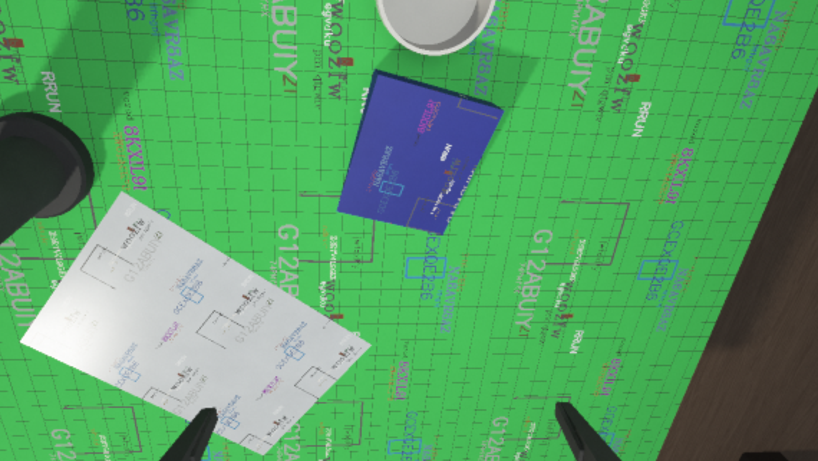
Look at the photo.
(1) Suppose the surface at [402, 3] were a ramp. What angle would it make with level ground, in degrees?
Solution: 0°.
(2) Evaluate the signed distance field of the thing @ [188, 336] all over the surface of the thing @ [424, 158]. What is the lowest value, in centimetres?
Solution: 10.4 cm.
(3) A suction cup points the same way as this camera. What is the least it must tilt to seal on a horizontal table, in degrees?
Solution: 27°.
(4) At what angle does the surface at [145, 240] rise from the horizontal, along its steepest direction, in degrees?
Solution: 0°.
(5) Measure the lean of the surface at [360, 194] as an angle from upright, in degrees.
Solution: 75°.
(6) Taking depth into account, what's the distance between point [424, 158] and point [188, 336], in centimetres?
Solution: 31.1 cm.
